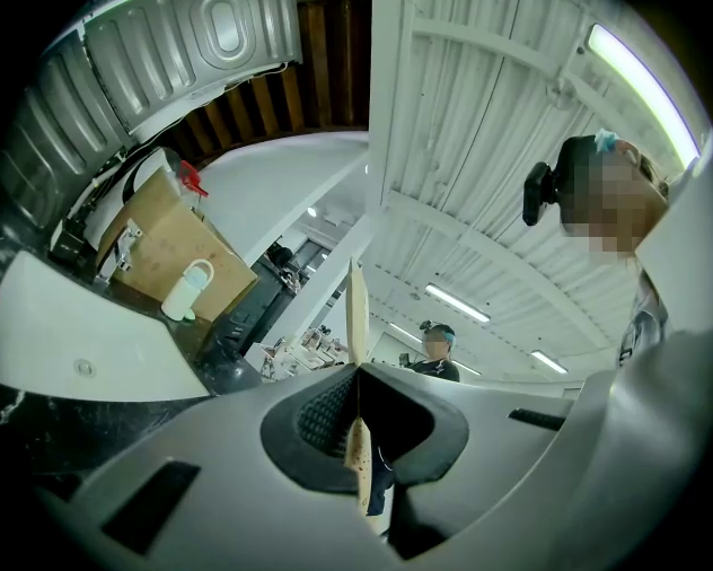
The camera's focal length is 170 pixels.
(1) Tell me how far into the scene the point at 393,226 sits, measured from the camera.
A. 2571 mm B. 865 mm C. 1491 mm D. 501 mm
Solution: A. 2571 mm
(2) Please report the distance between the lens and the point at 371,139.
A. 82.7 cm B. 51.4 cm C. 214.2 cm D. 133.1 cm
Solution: D. 133.1 cm
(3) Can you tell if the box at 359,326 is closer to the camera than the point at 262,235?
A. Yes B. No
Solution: A. Yes
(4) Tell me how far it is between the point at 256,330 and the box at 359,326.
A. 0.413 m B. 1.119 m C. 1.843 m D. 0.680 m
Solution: C. 1.843 m
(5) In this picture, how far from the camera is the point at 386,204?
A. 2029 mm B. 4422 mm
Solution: A. 2029 mm
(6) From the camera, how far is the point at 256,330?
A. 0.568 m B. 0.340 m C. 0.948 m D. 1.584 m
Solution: D. 1.584 m
